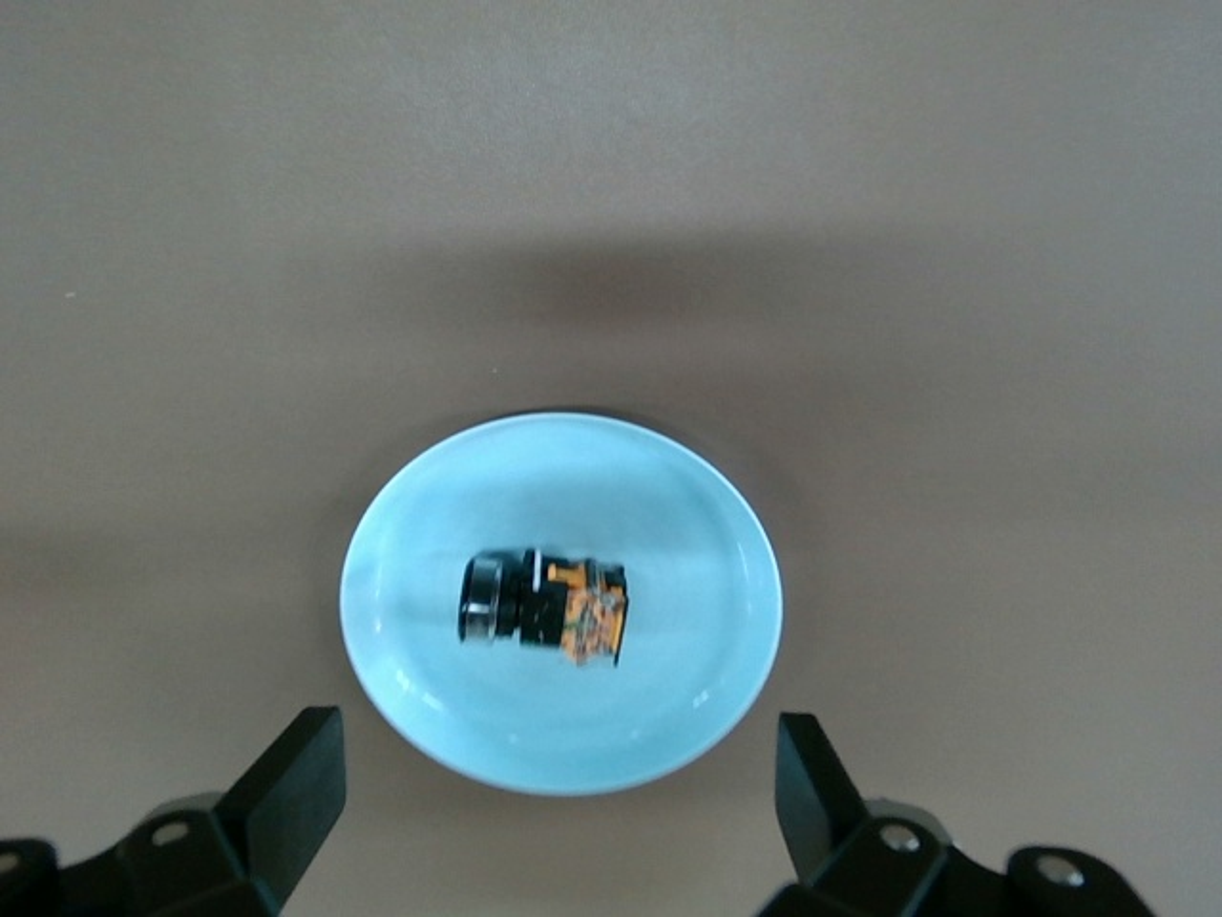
the blue plate width (real) (inches) ... 7.2
the blue plate camera depth (inches) ... 11.9
